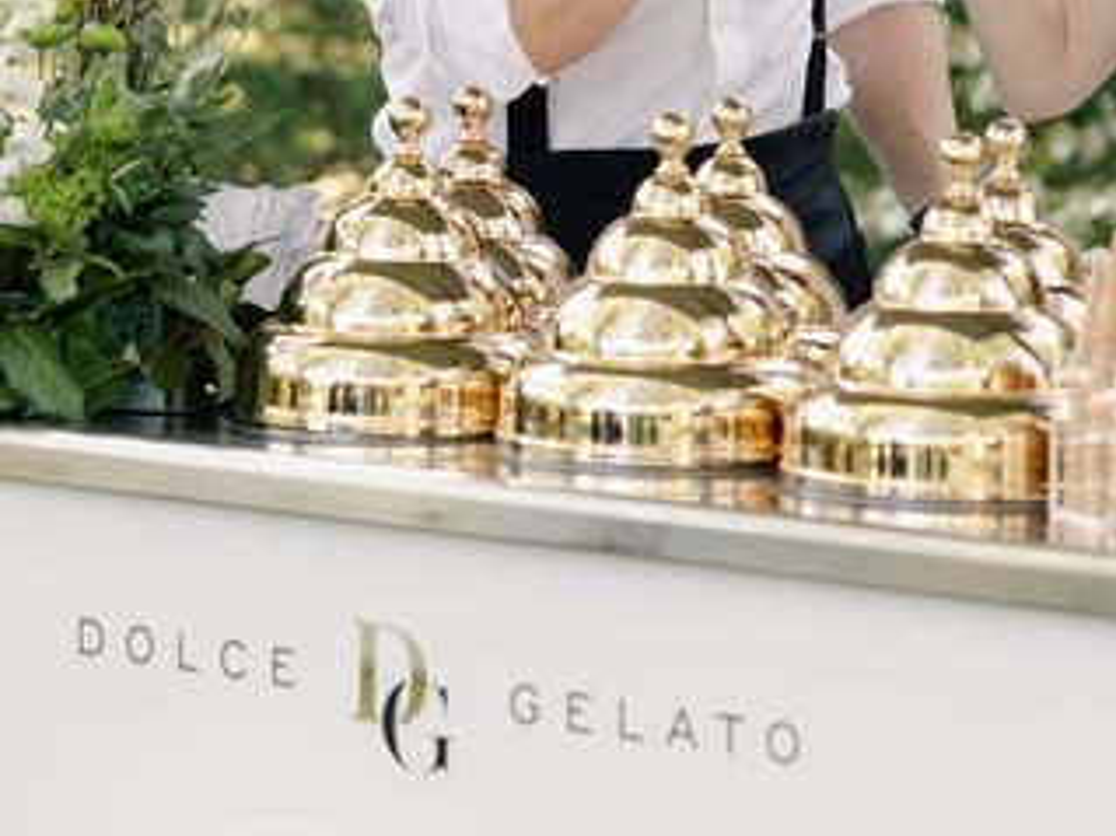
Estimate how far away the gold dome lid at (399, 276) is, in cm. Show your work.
Opposite edges: (403, 103), (403, 442)
Physical size ≈ 28.9 cm
Apparent size = 442 - 103 = 339 px
Focal length ≈ 6060 px
Depth = focal length · physical size / apparent size = 6060 · 28.9 / 339 = 516.6 cm
